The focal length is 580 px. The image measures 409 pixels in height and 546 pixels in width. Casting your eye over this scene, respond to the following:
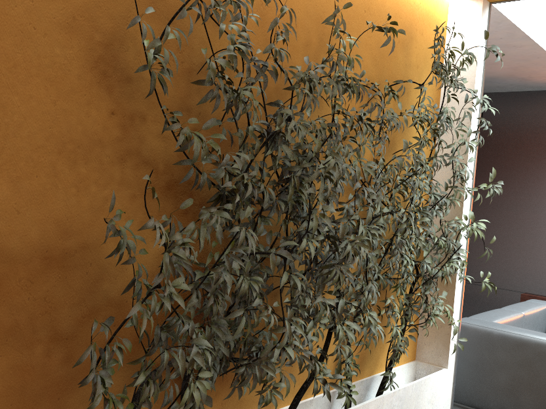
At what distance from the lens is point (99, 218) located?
215 cm

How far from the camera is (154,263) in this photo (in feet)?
7.71

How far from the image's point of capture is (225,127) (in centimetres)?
258

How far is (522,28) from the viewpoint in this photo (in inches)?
181

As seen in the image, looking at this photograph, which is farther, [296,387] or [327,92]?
[296,387]

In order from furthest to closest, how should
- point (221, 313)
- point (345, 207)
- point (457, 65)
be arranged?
point (457, 65) > point (345, 207) > point (221, 313)

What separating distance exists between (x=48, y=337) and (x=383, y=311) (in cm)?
174

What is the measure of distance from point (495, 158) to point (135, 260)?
611 centimetres

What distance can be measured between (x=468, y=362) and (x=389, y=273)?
1193 millimetres

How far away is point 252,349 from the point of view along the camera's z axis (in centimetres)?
248

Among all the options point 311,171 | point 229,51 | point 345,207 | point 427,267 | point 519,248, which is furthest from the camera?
point 519,248

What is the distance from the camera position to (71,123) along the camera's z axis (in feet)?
6.68

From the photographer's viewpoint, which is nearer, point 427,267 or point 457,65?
point 427,267

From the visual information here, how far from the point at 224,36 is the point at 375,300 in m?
1.48

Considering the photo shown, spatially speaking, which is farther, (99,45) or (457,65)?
(457,65)

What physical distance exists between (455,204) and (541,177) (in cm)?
353

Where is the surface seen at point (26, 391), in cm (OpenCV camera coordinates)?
(-83, 63, 199)

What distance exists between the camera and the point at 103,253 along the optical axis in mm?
2175

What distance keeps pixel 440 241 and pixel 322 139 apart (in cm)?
143

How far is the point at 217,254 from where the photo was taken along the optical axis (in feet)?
6.91

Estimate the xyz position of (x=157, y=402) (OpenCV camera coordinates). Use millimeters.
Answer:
(-477, 822, 2422)

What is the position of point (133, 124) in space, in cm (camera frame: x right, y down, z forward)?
(-53, -31, 222)

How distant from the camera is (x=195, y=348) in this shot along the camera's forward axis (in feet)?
6.25
